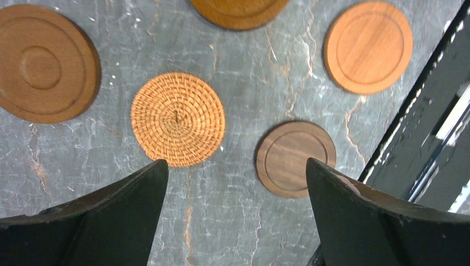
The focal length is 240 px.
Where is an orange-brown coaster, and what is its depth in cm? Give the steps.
Pixel: (369, 37)
Edge pixels: (335, 81), (402, 13)
Size in the image = √((402 − 335)² + (81 − 13)²) = 95 px
Real size ≈ 9.0 cm
Depth = focal length × real size ÷ size in the image = 240 × 9.0 ÷ 95 = 22.7 cm
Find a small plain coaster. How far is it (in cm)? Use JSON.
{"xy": [239, 15], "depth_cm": 22.3}
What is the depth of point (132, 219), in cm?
9.8
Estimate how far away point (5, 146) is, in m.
0.252
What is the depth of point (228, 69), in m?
0.244
